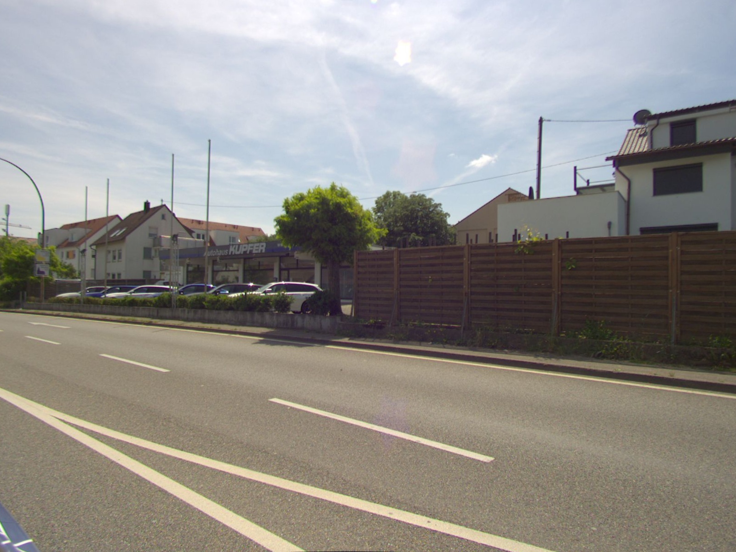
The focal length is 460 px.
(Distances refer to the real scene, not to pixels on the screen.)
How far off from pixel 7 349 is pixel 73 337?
255cm

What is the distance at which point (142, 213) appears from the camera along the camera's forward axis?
61283mm

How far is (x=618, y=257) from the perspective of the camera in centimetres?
839

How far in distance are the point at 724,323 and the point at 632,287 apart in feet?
4.44

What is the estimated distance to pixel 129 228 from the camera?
186ft

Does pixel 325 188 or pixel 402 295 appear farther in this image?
pixel 325 188

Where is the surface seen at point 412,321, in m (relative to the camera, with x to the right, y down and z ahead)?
(1.07, 1.07, 11.08)

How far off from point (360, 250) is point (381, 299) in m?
2.59

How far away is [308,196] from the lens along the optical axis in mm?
13686

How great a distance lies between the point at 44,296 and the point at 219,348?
1236 inches

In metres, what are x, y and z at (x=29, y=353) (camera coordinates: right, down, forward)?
(-7.80, 1.72, 10.28)

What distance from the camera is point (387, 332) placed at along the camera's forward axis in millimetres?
11058

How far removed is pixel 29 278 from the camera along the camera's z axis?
31.7 meters

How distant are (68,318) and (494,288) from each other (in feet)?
71.0

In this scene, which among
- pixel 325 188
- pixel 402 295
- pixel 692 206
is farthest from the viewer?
pixel 692 206

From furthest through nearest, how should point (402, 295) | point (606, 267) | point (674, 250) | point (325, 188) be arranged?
point (325, 188), point (402, 295), point (606, 267), point (674, 250)

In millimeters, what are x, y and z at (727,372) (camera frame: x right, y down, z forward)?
(5090, 1334, 6734)

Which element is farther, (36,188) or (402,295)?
(36,188)

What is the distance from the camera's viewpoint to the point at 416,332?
10584 millimetres

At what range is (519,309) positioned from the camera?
9474mm

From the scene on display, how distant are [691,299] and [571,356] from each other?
2.04 metres

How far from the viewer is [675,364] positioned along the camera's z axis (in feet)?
24.5
